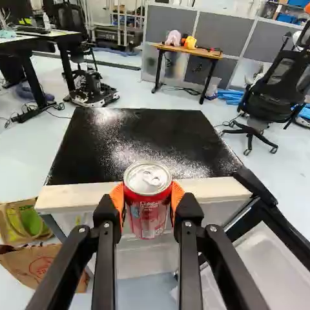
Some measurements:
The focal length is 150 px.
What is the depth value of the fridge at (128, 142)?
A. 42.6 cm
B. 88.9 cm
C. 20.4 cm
A.

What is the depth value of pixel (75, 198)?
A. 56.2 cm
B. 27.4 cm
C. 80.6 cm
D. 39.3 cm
B.

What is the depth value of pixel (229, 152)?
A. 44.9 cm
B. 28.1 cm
A.

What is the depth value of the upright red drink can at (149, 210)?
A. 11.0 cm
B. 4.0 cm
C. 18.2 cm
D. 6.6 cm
C.

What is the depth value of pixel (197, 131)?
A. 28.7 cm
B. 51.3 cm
B.

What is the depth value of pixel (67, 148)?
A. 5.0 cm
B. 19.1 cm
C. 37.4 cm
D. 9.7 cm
C.

